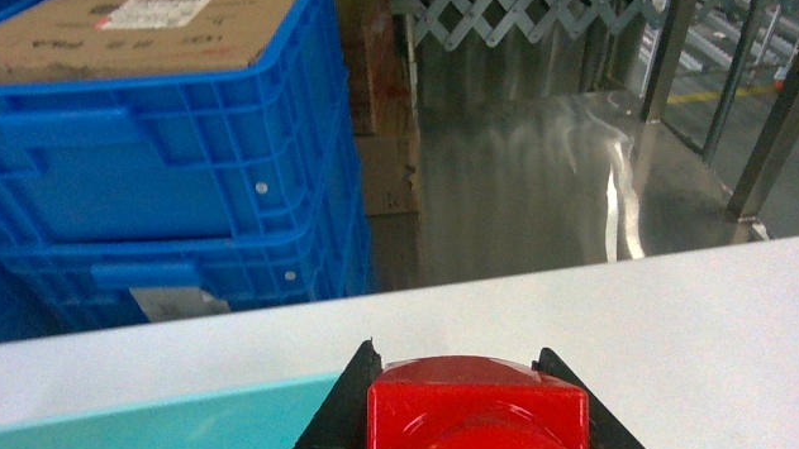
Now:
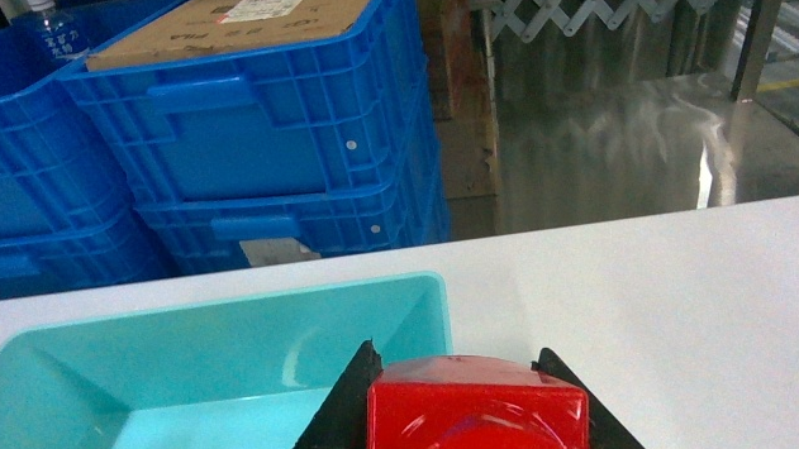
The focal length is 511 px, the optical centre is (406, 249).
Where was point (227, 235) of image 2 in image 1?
[112, 284]
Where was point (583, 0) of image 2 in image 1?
[505, 11]
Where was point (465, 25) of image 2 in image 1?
[387, 32]
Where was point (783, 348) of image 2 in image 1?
[714, 423]
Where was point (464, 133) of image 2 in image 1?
[386, 149]
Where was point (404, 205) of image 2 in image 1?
[322, 244]
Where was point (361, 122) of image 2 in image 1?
[273, 163]
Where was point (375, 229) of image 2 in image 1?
[290, 276]
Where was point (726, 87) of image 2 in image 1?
[636, 107]
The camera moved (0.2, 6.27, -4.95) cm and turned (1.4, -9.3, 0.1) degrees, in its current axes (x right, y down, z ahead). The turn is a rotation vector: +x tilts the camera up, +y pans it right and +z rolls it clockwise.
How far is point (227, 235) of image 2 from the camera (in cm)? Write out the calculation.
In image 1: (112, 284)
Lens distortion: small
Corrected for the turn = (112, 284) rotated by (-1.4, 9.3, -0.1) degrees = (213, 294)
Shift in y = 294 - 235 = 59 px
Pixels from centre = 294 - 249 = 45 px
Depth = (focal length * move down - pixels from centre * move ahead) / shift = (511 * 6.27 - 45 * (-4.95)) / 59 = (3203.97 - (-222.75)) / 59 = 3426.72 / 59 = 58.1 cm
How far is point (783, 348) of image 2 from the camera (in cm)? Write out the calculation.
In image 1: (714, 423)
Lens distortion: small
Corrected for the turn = (714, 423) rotated by (-1.4, 9.3, -0.1) degrees = (845, 459)
Shift in y = 459 - 348 = 111 px
Pixels from centre = 459 - 249 = 210 px
Depth = (focal length * move down - pixels from centre * move ahead) / shift = (511 * 6.27 - 210 * (-4.95)) / 111 = (3203.97 - (-1039.5)) / 111 = 4243.47 / 111 = 38.2 cm
